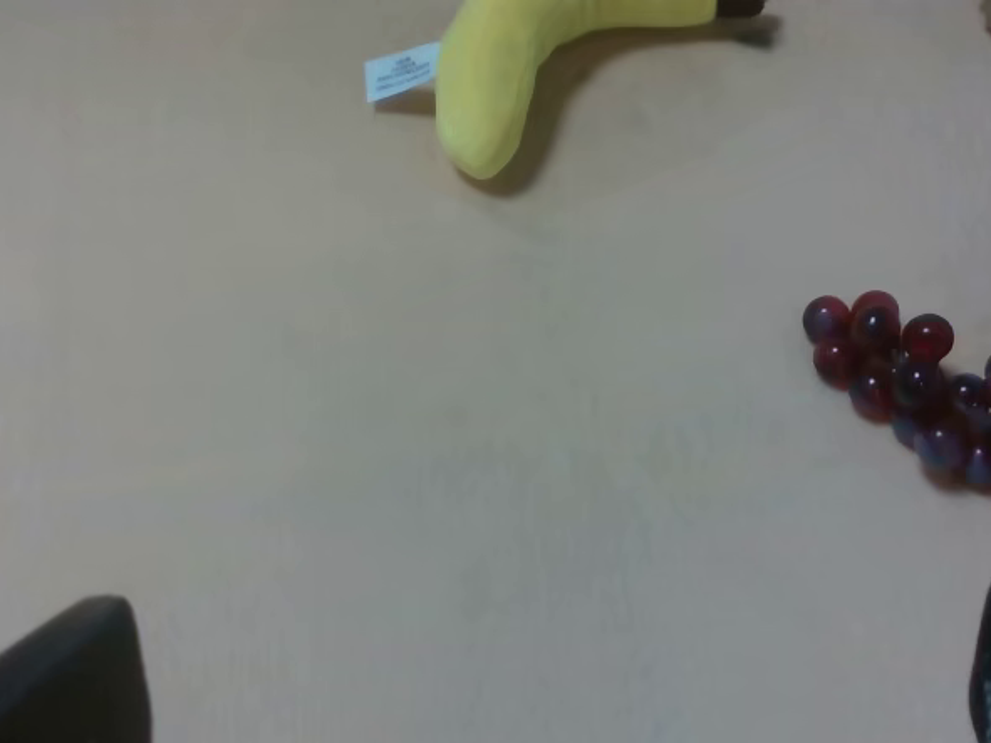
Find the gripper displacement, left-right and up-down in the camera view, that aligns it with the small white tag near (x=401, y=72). 56 millimeters to the left and 33 millimeters up to line up with the small white tag near (x=401, y=72).
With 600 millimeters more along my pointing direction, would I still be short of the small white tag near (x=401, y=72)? No.
